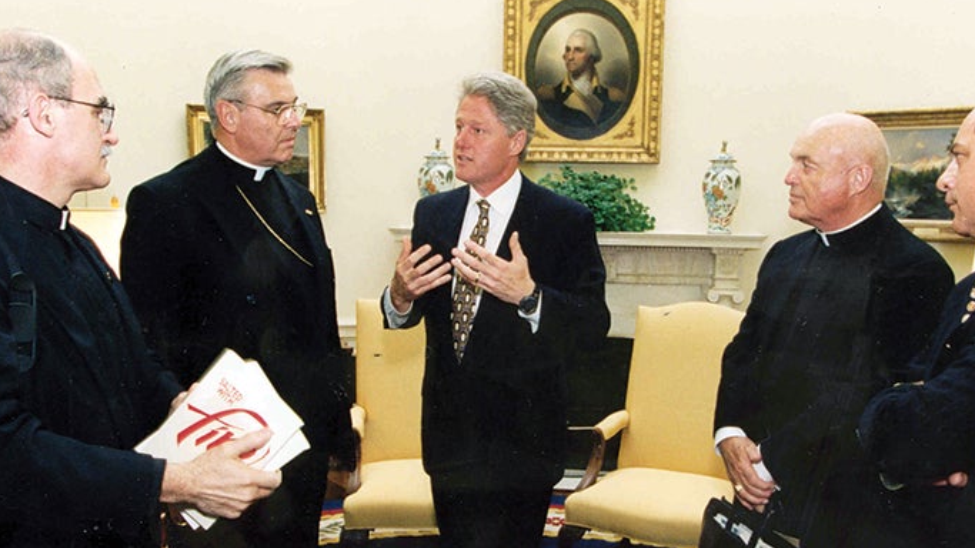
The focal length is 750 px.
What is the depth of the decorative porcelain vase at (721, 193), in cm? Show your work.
Edge pixels: (723, 141), (723, 234)
Actual size ≈ 26.9 cm
Size in pixels = 234 − 141 = 93 px
Depth = focal length × actual size ÷ size in pixels = 750 × 26.9 ÷ 93 = 216.9 cm
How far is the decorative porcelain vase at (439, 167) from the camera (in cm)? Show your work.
Edge pixels: (436, 138), (436, 193)
Actual size ≈ 16.7 cm
Size in pixels = 193 − 138 = 55 px
Depth = focal length × actual size ÷ size in pixels = 750 × 16.7 ÷ 55 = 227.7 cm
